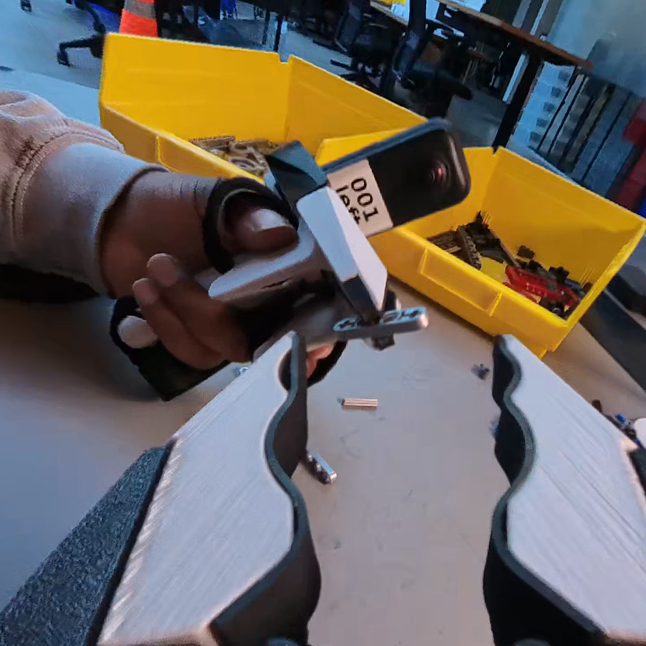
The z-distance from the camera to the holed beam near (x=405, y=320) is 0.136 m.
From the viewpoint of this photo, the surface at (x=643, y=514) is 0.067 m away.
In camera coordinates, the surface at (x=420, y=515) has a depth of 0.247 m.
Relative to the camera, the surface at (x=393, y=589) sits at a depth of 0.208 m.
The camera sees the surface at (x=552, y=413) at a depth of 0.093 m.
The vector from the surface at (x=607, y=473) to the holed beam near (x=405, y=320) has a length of 0.071 m.
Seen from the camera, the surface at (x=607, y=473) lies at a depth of 0.076 m.
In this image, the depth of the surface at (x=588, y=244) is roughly 0.591 m.
